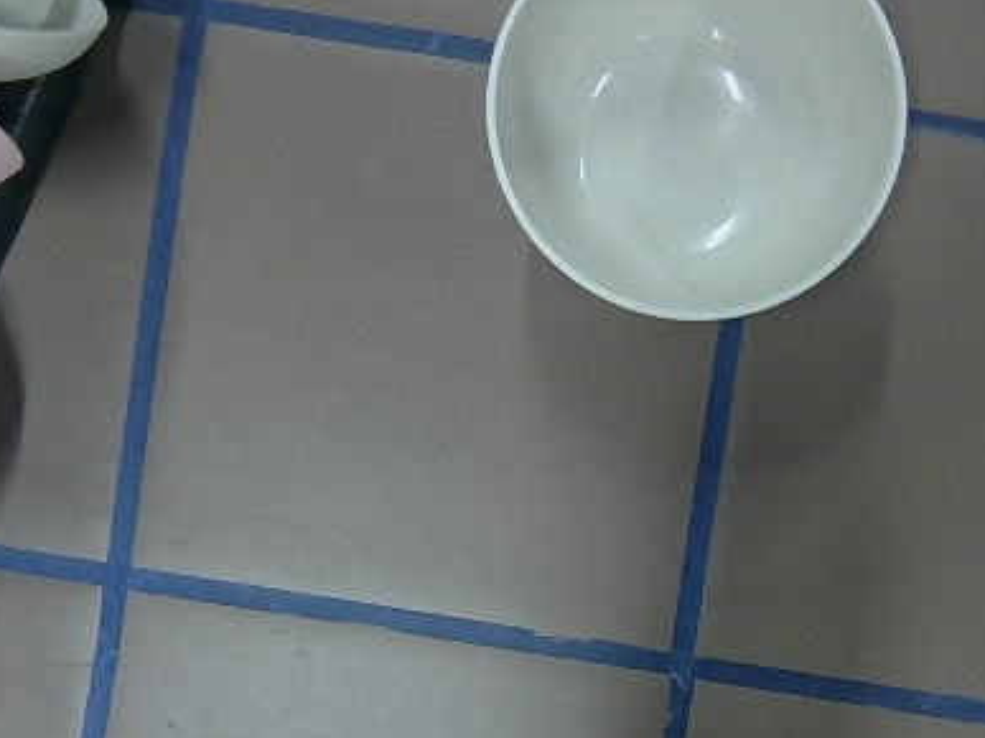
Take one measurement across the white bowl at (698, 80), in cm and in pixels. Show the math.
Physical size ≈ 15.0 cm
Edge pixels: (487, 117), (904, 117)
Apparent size = 904 - 487 = 417 px
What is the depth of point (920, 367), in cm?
49.6
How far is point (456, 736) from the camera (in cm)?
50.0
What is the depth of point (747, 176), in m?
0.482
